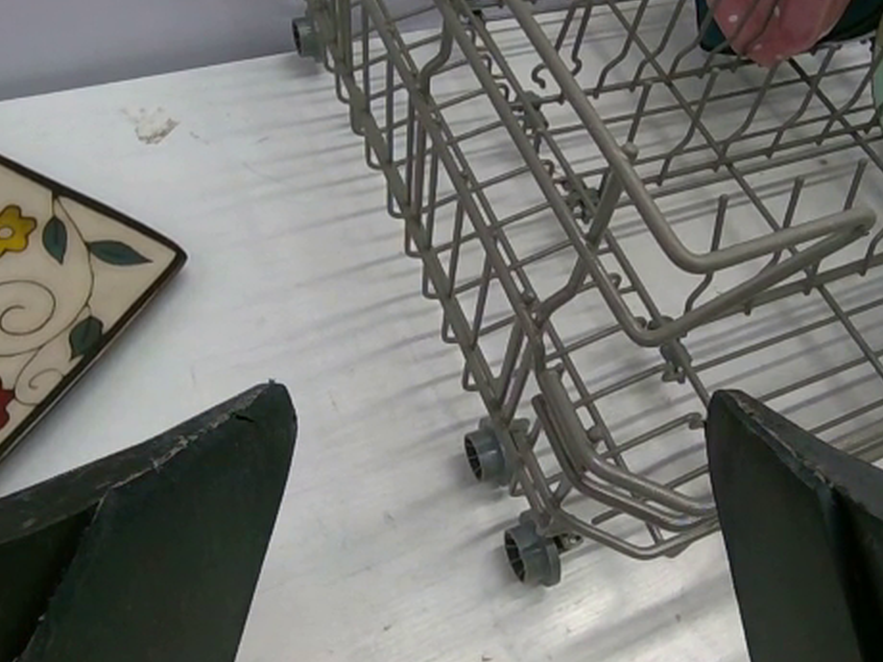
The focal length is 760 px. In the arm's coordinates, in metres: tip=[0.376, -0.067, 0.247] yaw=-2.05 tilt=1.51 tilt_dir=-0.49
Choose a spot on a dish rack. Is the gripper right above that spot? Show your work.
Dish rack: pixel (649, 221)
Spot straight below the gripper: (441, 659)
Offset right in the picture ≈ 0.037 m
Offset up in the picture ≈ 0.055 m
Picture right, in the arm's axes = (cos(yaw), sin(yaw)) = (cos(-2.05), sin(-2.05)) = (-0.461, -0.887)
Picture up, in the arm's axes = (-sin(yaw), cos(yaw)) = (0.887, -0.461)
Move = offset right × picture right + offset up × picture up = 0.037 × (-0.461, -0.887) + 0.055 × (0.887, -0.461) = (0.032, -0.058) m
Goal = tip + move = (0.376, -0.067) + (0.032, -0.058) = (0.408, -0.125) m
Length of the move = √(0.032² + (-0.058)²) = 0.066 m
Lined up (within 0.02 m)? 0.066 ≥ 0.02, so no
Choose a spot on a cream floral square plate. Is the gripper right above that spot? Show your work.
Cream floral square plate: pixel (35, 273)
Spot straight below the gripper: (441, 659)
Offset right in the picture ≈ -0.235 m
Offset up in the picture ≈ 0.184 m
Picture right, in the arm's axes = (cos(yaw), sin(yaw)) = (cos(-2.05), sin(-2.05)) = (-0.461, -0.887)
Picture up, in the arm's axes = (-sin(yaw), cos(yaw)) = (0.887, -0.461)
Move = offset right × picture right + offset up × picture up = -0.235 × (-0.461, -0.887) + 0.184 × (0.887, -0.461) = (0.272, 0.124) m
Goal = tip + move = (0.376, -0.067) + (0.272, 0.124) = (0.648, 0.057) m
Length of the move = √(0.272² + 0.124²) = 0.299 m
Lined up (within 0.02 m)? 0.299 ≥ 0.02, so no
